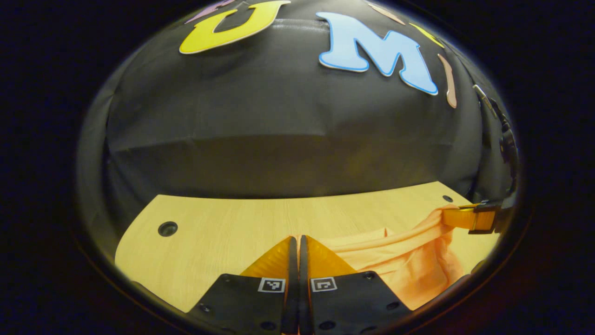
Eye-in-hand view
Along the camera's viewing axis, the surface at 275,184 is 12.5 inches out.
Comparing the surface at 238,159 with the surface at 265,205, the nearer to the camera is the surface at 238,159.
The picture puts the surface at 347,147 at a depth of 11.7 inches.
